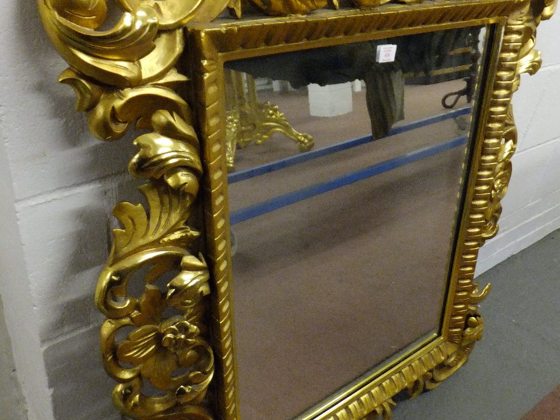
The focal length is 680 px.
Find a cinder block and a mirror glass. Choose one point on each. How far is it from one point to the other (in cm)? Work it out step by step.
Cinder block: at (66, 257), depth ≈ 87.7 cm
Mirror glass: at (343, 209), depth ≈ 106.9 cm
Gap across the image ≈ 37.9 cm
Depth gap = 106.9 − 87.7 = 19.2 cm
Distance = √(gap across the image² + depth gap²) = √(37.9² + 19.2²) = 42.5 cm
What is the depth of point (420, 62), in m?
1.01
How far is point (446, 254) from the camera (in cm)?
127.6
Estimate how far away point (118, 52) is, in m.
0.69
